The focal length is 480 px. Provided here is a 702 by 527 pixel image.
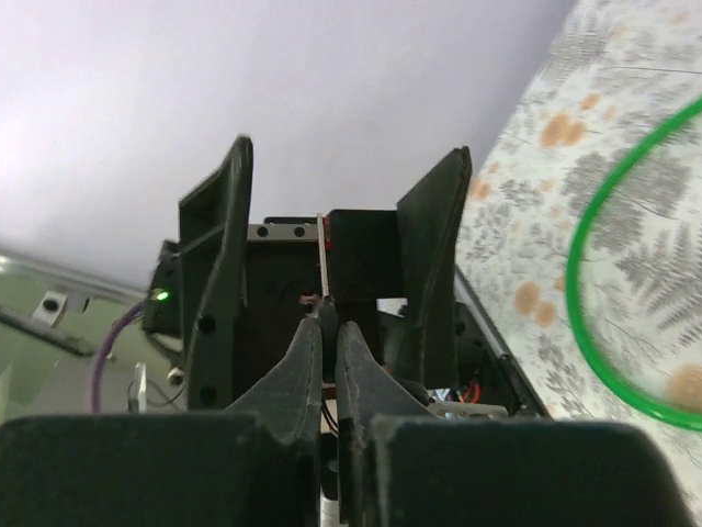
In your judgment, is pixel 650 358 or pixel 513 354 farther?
pixel 513 354

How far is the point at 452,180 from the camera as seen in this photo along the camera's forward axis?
0.679ft

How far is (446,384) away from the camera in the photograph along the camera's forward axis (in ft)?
0.80

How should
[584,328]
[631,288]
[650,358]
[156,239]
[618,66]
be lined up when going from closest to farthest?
1. [650,358]
2. [631,288]
3. [584,328]
4. [618,66]
5. [156,239]

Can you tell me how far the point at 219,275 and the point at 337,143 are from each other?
1.957 ft

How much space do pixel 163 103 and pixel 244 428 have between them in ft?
2.47

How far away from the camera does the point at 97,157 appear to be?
2.355ft

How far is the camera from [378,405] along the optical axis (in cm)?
8.1

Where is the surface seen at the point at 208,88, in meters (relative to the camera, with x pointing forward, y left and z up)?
(0.689, 0.209, 0.256)

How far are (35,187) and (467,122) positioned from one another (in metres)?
0.69

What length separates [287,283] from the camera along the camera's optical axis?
252mm

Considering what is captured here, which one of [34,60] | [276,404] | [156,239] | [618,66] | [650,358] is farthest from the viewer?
[156,239]

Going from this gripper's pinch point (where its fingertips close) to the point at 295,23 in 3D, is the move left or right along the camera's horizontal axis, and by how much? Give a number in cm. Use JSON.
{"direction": "left", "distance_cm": 7.2}

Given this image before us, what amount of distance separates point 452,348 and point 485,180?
0.54 metres

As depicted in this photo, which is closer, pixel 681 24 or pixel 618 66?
pixel 681 24

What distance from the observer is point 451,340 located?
0.24 m

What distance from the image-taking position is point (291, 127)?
734 mm

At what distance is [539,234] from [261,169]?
0.43 metres

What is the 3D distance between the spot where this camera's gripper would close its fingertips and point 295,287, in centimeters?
10.6

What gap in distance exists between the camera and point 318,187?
2.587 ft

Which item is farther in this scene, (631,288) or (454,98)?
(454,98)

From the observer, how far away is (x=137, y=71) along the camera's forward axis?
0.67m

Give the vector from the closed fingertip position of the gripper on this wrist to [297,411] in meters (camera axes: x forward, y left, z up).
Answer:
(-0.072, 0.003, -0.004)

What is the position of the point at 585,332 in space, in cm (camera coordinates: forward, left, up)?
(45.7, -22.3, -6.5)

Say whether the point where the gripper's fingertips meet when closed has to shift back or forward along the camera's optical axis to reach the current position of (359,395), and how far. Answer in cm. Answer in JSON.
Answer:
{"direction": "back", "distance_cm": 6.4}

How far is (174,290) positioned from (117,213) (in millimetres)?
558

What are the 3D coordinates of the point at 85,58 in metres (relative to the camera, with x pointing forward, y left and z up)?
(0.648, 0.372, 0.286)
